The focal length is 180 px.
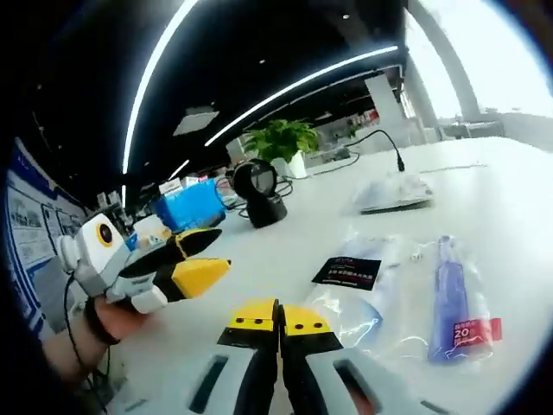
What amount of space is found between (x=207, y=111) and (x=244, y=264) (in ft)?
13.569

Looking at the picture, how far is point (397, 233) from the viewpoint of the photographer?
18.5 cm

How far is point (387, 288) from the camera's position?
122 mm

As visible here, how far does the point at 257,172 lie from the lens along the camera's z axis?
0.354 metres

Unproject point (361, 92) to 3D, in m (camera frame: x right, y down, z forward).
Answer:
(2.252, -3.663, 4.366)

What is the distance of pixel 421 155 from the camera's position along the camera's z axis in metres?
0.503

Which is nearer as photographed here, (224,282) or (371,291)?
(371,291)

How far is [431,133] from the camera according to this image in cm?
186.6

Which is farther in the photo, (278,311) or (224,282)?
(224,282)

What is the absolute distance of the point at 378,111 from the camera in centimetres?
409.7

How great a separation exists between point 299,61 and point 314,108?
2.427 meters

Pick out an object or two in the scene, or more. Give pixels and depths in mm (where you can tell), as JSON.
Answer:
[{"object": "red tag", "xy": [479, 332]}, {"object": "blue box", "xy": [191, 205], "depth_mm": 566}, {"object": "potted plant", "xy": [282, 142], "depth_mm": 775}, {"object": "white worktop", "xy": [485, 163]}, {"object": "black round scanner", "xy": [260, 193], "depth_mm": 356}, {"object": "black label", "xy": [351, 281], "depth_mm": 143}]

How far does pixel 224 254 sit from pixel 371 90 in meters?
5.630

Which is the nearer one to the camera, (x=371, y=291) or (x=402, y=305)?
(x=402, y=305)

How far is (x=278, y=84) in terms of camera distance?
10.940 ft

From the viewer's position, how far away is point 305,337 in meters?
0.069

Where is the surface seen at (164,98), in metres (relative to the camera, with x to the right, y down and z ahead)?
(-2.140, -2.004, 2.169)

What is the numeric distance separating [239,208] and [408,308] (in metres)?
0.606
